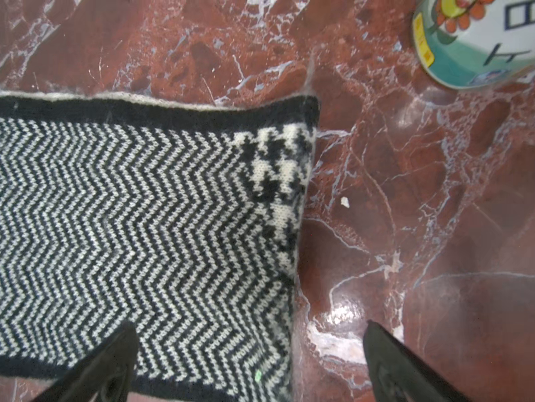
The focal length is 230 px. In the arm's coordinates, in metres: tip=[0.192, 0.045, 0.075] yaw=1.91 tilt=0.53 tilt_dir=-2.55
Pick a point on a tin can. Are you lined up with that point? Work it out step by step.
Tin can: at (480, 41)
Where the gripper would land: (263, 283)
Error right in the picture ~ 0.118 m
Error up in the picture ~ 0.132 m
Picture right, in the arm's axes = (cos(yaw), sin(yaw)) = (cos(1.91), sin(1.91)) = (-0.333, 0.943)
Picture up, in the arm's axes = (-sin(yaw), cos(yaw)) = (-0.943, -0.333)
Move = error right * picture right + error up * picture up = 0.118 * (-0.333, 0.943) + 0.132 * (-0.943, -0.333) = (-0.164, 0.067) m
Target = tip + move = (0.192, 0.045) + (-0.164, 0.067) = (0.028, 0.112) m
Length of the move = sqrt((-0.164)**2 + 0.067**2) = 0.177 m
Lined up (within 0.02 m)? 0.177 >= 0.02, so no
